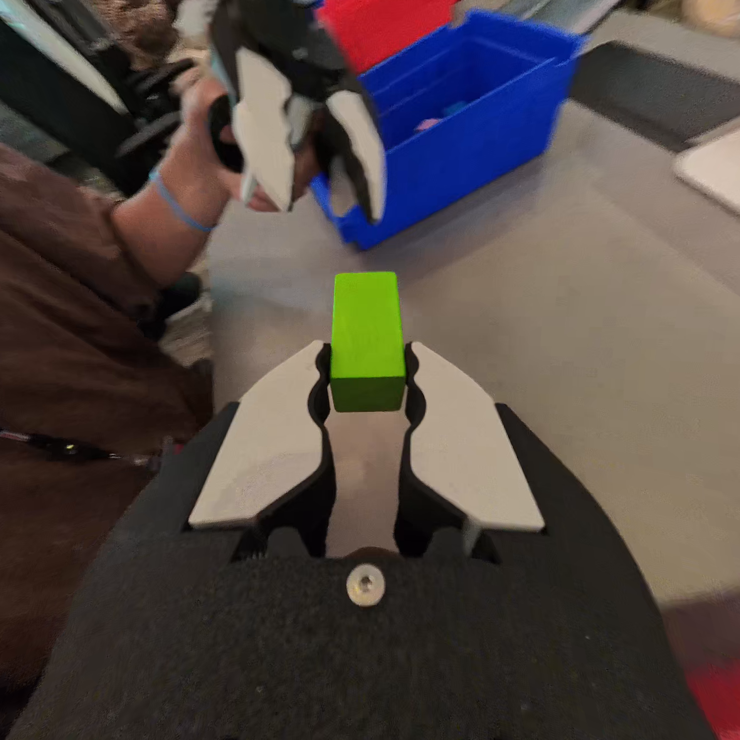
Is the camera more than 120 centimetres away from the surface at (232, 222)?

No

How far off is the surface at (54, 28) from whoever took this picture?

About 124.6 centimetres

What's the z-distance of the surface at (359, 224) from the camera?

About 37.2 centimetres

what is distance of the surface at (697, 696) to the camera

About 14.6 centimetres

The surface at (530, 534) closer than the surface at (713, 443)?

Yes

